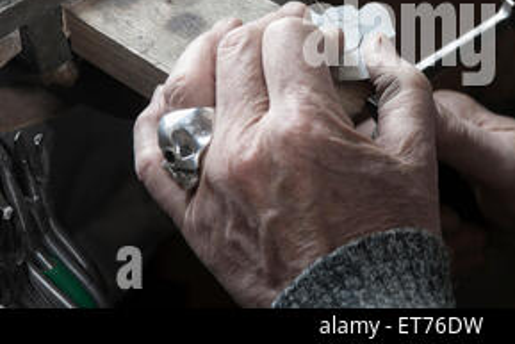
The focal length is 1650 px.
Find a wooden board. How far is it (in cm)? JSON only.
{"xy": [161, 18], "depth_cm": 61.1}
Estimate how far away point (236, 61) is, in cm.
56.5
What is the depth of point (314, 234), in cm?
55.1
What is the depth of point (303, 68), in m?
0.559
